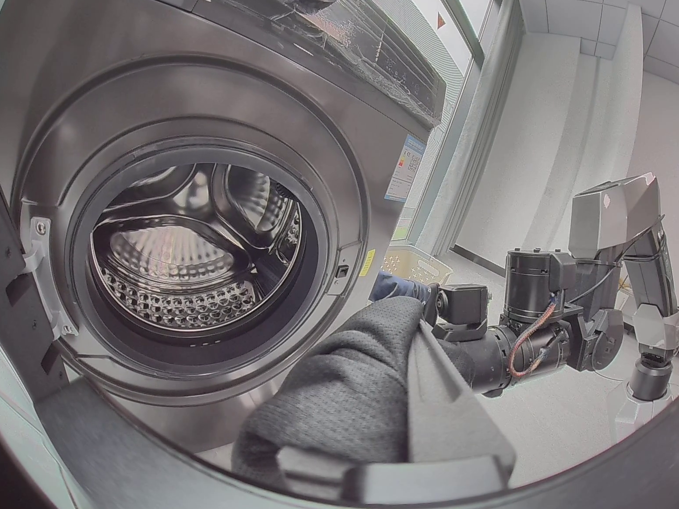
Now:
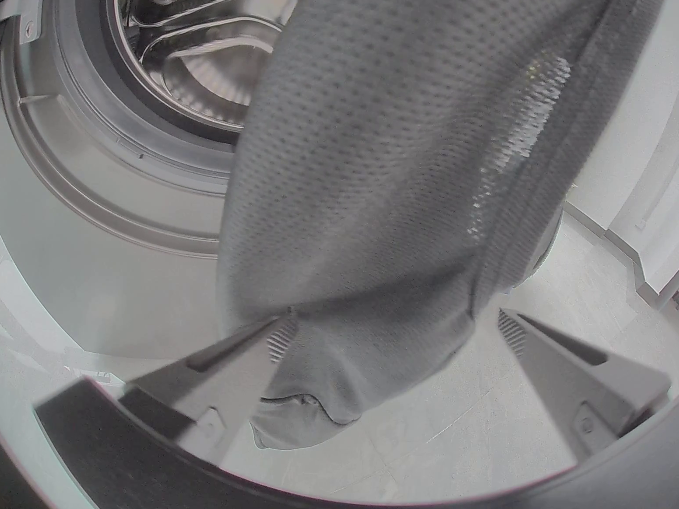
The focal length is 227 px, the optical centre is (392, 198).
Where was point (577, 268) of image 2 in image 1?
hidden
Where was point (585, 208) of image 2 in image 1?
[489, 256]
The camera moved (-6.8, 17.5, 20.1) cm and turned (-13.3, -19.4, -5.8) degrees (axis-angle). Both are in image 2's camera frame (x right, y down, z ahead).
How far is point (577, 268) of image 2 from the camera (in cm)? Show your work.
In image 1: hidden, so can't triangulate
Depth ≈ 92.7 cm
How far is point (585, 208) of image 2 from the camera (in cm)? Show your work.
In image 1: (489, 256)
Lens distortion: too large to triangulate
Depth ≈ 168.1 cm
